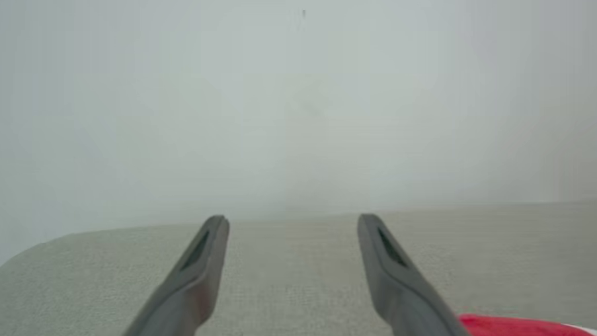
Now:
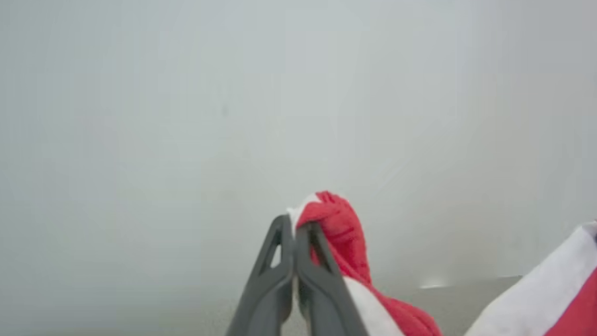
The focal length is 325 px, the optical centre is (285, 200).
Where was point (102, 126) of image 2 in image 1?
[182, 52]
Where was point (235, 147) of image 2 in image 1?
[311, 64]
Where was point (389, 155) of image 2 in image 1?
[487, 60]
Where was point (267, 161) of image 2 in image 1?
[344, 76]
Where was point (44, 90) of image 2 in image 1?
[129, 22]
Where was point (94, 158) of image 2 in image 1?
[179, 86]
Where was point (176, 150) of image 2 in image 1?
[252, 71]
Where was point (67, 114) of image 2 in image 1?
[151, 43]
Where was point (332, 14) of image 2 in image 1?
out of view
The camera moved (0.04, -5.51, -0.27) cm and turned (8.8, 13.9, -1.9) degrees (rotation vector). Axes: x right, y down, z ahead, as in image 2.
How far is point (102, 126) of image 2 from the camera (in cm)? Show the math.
Match in image 1: (182, 52)
Lens distortion: small
Corrected for the turn = (182, 52) rotated by (-8.8, -13.9, 1.9) degrees = (100, 92)
Parallax in y = 92 - 126 = -34 px
Pixels from centre = 92 - 200 = -108 px
Depth = (focal length × move down - pixels from centre × move ahead) / parallax = (325 × (-5.51) - (-108) × (-0.27)) / (-34) = (-1790.75 - 29.16) / (-34) = -1819.91 / (-34) = 53.5 cm
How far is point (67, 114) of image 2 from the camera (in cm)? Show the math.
Match in image 1: (151, 43)
Lens distortion: small
Corrected for the turn = (151, 43) rotated by (-8.8, -13.9, 1.9) degrees = (65, 78)
Parallax in y = 78 - 114 = -36 px
Pixels from centre = 78 - 200 = -122 px
Depth = (focal length × move down - pixels from centre × move ahead) / parallax = (325 × (-5.51) - (-122) × (-0.27)) / (-36) = (-1790.75 - 32.94) / (-36) = -1823.69 / (-36) = 50.7 cm
